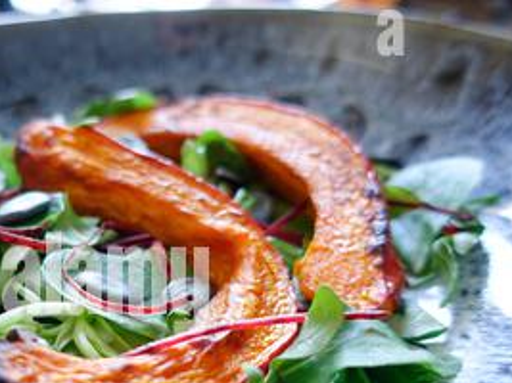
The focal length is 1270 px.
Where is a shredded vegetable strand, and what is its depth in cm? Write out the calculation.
Position in the image: (248, 326)
Endpoints: (125, 353), (386, 311)
Span in the image = sqrt((386 - 125)**2 + (353 - 311)**2) = 264 px
Actual span ~ 6.5 cm
Distance = focal length * actual span / span in the image = 1270 * 6.5 / 264 = 31.3 cm
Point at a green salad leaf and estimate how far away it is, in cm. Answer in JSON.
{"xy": [332, 378], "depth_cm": 29.2}
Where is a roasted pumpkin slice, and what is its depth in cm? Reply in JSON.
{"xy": [169, 372], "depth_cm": 29.2}
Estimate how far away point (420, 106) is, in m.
0.423
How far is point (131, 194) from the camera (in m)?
0.360
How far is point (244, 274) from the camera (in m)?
0.330
